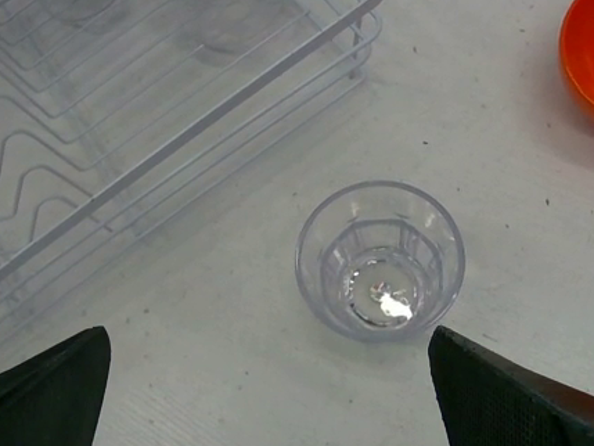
Seen from the camera, of point (371,28) and point (463,211) the further one is point (371,28).
As the crow flies, point (547,213) to point (305,201) is 15.5 centimetres.
In camera coordinates, point (547,213) has a depth of 34.9 centimetres.
